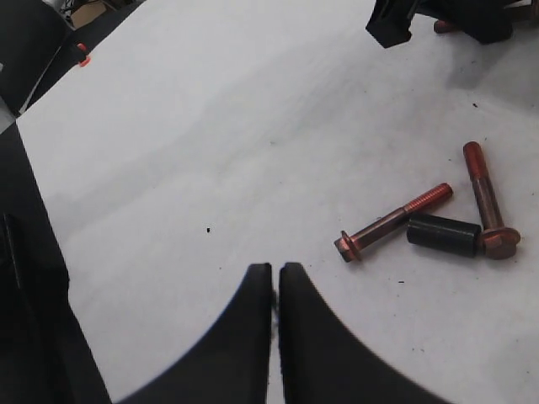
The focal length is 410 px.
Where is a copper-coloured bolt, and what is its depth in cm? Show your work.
Location: (349, 246)
Opposite edges: (340, 252), (439, 184)
Size in the image = √((439 - 340)² + (252 - 184)²) = 120 px
True size ≈ 7.2 cm
Depth = focal length · true size / size in the image = 410 · 7.2 / 120 = 24.6 cm
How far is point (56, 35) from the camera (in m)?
1.387
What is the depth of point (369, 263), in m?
0.237
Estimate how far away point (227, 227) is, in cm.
29.8
